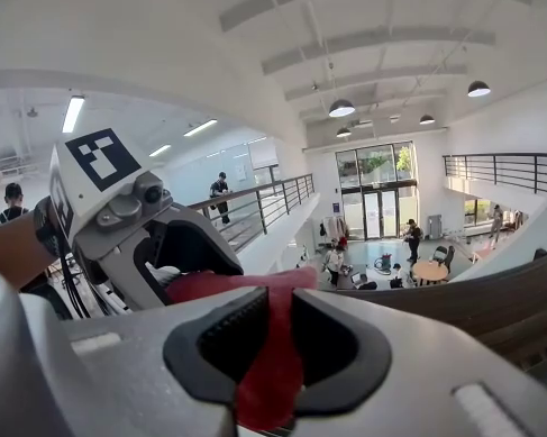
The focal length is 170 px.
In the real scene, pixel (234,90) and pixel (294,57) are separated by 4.9 ft, point to point.
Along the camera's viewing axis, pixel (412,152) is 15.4 ft out.
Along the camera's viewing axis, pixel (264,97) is 9.4 ft out.
